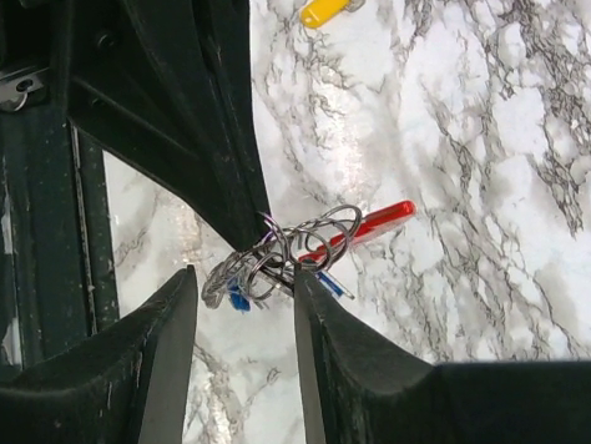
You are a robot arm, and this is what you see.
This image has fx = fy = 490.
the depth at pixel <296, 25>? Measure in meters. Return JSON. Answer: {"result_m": 0.434}
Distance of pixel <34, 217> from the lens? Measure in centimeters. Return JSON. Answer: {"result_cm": 42.6}
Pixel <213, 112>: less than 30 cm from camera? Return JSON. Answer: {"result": true}
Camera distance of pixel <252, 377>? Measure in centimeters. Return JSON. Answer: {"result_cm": 39.6}
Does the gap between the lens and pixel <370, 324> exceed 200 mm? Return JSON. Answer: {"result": true}
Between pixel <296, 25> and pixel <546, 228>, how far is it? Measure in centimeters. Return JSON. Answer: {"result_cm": 27.0}
